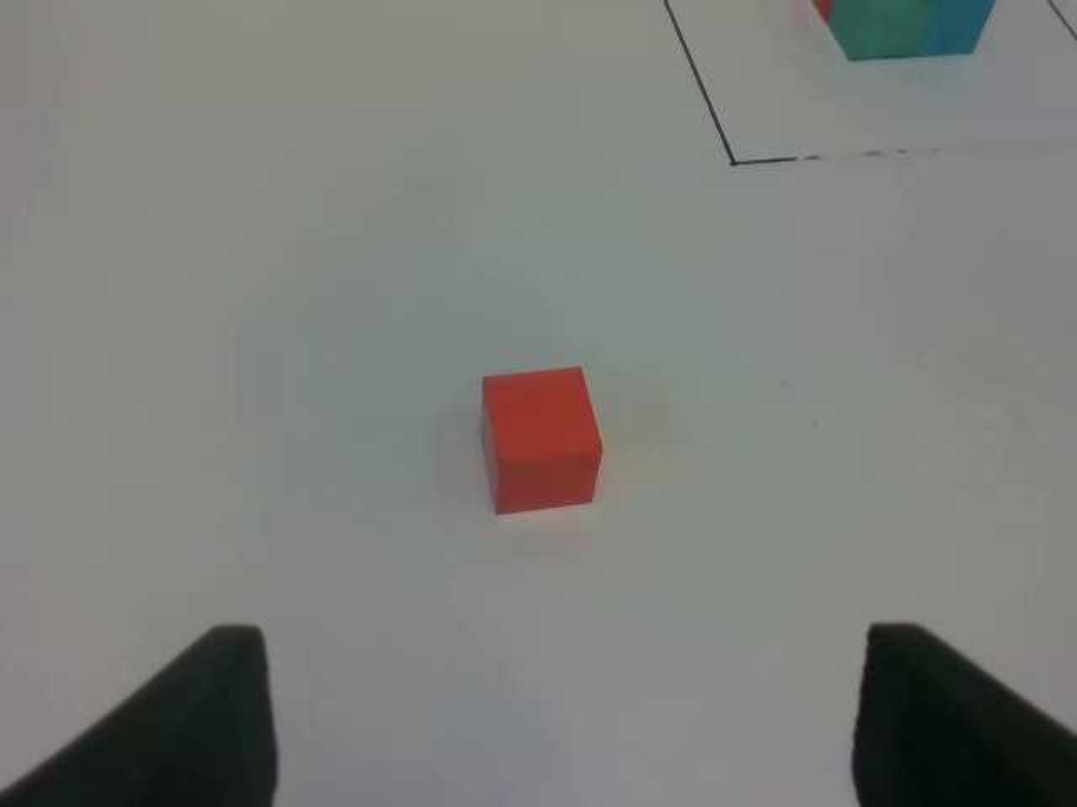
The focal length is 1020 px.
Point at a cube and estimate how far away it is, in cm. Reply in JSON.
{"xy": [872, 29], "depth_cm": 59.1}
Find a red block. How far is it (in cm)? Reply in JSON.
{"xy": [541, 429], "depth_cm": 37.7}
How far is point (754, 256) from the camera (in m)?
0.49
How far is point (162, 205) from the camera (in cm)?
50.2
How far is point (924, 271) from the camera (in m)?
0.49
